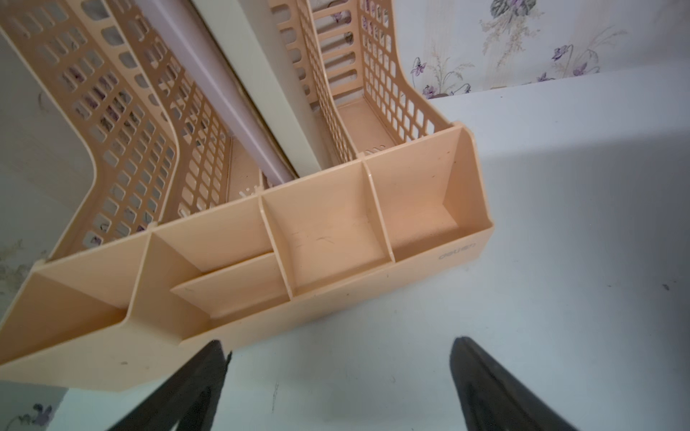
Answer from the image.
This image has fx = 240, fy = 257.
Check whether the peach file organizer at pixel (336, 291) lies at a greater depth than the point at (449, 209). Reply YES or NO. NO
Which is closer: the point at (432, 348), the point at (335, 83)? the point at (432, 348)
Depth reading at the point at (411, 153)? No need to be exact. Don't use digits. nineteen centimetres
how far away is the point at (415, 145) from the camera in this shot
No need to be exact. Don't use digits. eighteen centimetres
